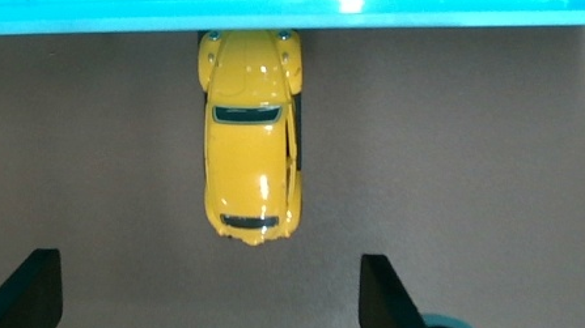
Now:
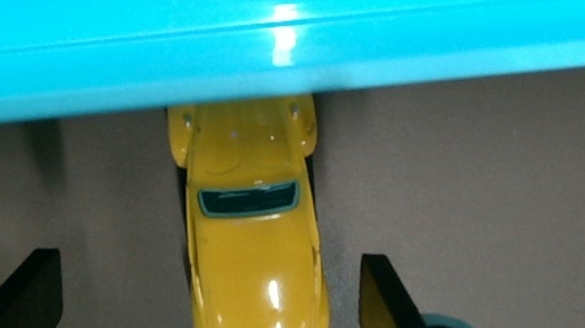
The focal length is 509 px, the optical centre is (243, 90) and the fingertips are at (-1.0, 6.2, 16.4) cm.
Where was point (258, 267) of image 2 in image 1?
[248, 160]
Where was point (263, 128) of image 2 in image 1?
[261, 67]
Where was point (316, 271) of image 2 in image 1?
[290, 168]
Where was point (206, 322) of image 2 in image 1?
[210, 192]
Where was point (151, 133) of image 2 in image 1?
[188, 69]
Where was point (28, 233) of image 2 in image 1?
[97, 128]
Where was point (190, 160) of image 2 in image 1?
[210, 85]
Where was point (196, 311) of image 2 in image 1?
[206, 190]
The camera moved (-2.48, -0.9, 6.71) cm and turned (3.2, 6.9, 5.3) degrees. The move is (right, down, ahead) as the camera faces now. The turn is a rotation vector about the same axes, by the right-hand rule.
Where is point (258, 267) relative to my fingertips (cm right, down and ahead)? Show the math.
Match in image 1: (248, 160)
Lens distortion: small
Without the rotation = (248, 160) rotated by (-3.2, -6.9, -5.3) degrees = (194, 192)
Shift in y = 192 - 267 = -75 px
Pixels from centre = 192 - 90 = 102 px
Depth = (focal length * move down - pixels from centre * move ahead) / shift = (509 * (-0.9) - 102 * 6.71) / (-75) = (-458.1 - 684.42) / (-75) = -1142.52 / (-75) = 15.2 cm
Right of the camera = (x - centre x) * depth / focal length = (258 - 243) * 15.2 / 509 = 0.4 cm
Down from the camera = (y - centre y) * depth / focal length = (267 - 90) * 15.2 / 509 = 5.3 cm
Offset = (right, down, depth) - fingertips = (0.4, 5.3, 15.2) - (-1.0, 6.2, 16.4) = (1.4, -0.9, -1.2) cm
Between the fingers? yes
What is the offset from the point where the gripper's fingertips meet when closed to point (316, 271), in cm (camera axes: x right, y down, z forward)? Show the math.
Match in image 1: (290, 168)
Lens distortion: small
Without the rotation = (290, 168) rotated by (-3.2, -6.9, -5.3) degrees = (237, 195)
Shift in x = 237 - 316 = -79 px
Pixels from centre = 237 - 243 = -6 px
Depth = (focal length * move right - pixels from centre * move ahead) / shift = (509 * (-2.48) - (-6) * 6.71) / (-79) = (-1262.32 - (-40.26)) / (-79) = -1222.06 / (-79) = 15.5 cm
Right of the camera = (x - centre x) * depth / focal length = (316 - 243) * 15.5 / 509 = 2.2 cm
Down from the camera = (y - centre y) * depth / focal length = (271 - 90) * 15.5 / 509 = 5.5 cm
Offset = (right, down, depth) - fingertips = (2.2, 5.5, 15.5) - (-1.0, 6.2, 16.4) = (3.2, -0.7, -0.9) cm
Between the fingers? maybe
